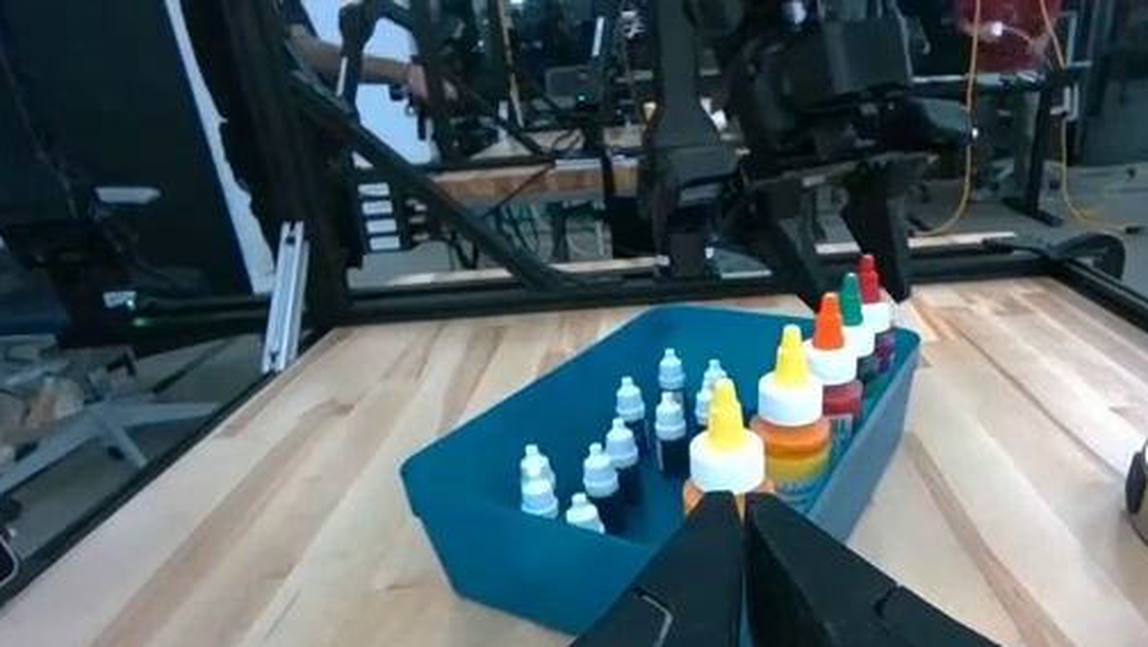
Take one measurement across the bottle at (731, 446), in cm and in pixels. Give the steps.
Actual span ≈ 2.6 cm
Endpoints: (691, 446), (764, 446)
Span in pixels = 764 − 691 = 73 px
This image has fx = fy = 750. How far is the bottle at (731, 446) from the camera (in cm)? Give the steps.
Distance = focal length × actual span ÷ span in pixels = 750 × 2.6 ÷ 73 = 26.7 cm
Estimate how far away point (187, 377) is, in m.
2.367
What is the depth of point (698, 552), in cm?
8.4
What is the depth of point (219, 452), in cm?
49.8
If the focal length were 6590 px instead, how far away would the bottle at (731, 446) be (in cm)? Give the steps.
Distance = focal length × actual span ÷ span in pixels = 6590 × 2.6 ÷ 73 = 234.7 cm
